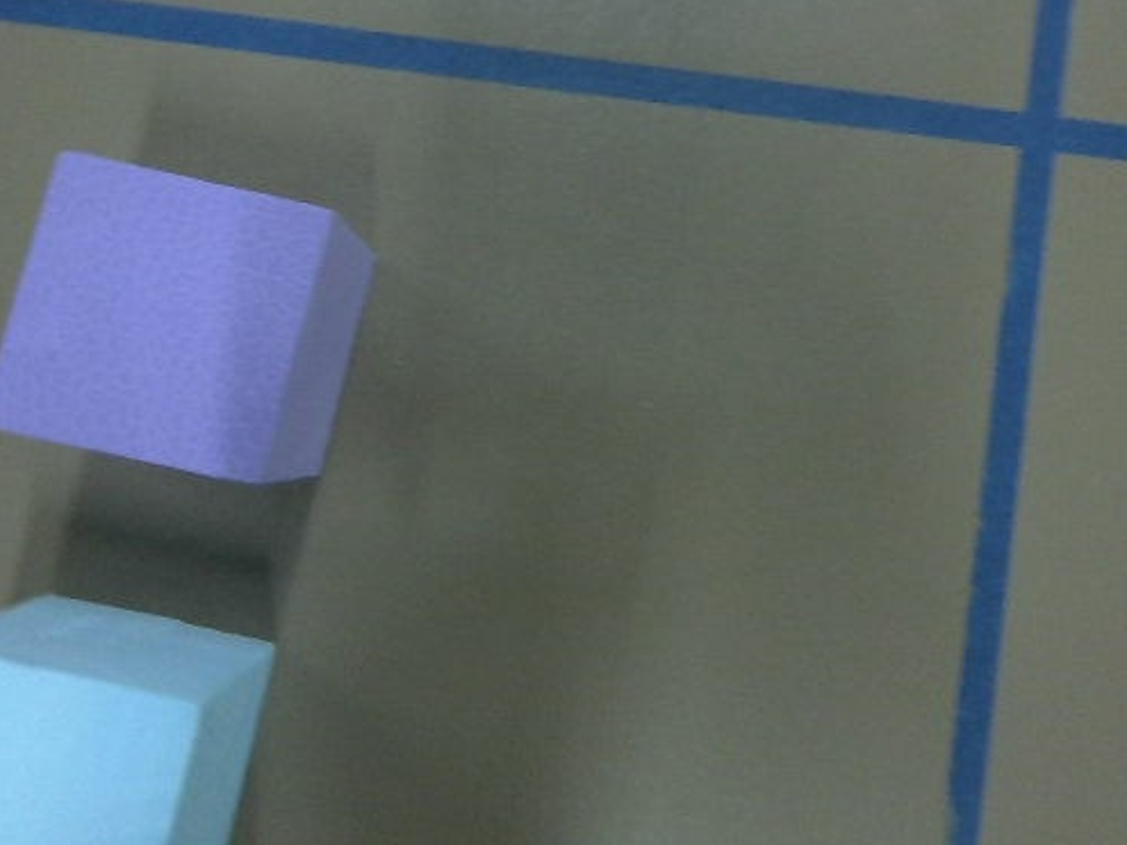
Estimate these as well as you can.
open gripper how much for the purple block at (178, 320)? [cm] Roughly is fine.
Just about 7cm.
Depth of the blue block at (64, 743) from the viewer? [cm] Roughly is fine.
Looks like 21cm.
